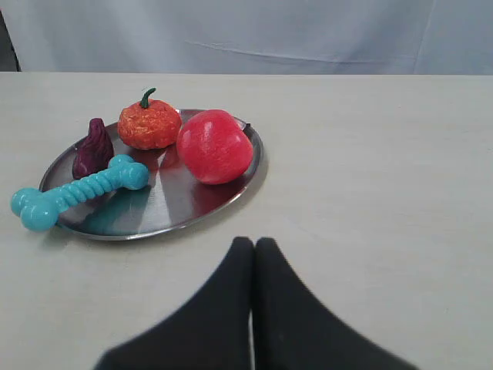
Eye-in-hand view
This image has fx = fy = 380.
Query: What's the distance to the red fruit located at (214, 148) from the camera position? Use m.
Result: 0.385 meters.
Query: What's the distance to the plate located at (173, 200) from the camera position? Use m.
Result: 0.409 meters.
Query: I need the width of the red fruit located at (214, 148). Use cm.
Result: 7.0 centimeters.
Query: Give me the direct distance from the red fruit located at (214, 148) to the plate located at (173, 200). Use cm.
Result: 7.6 centimeters.
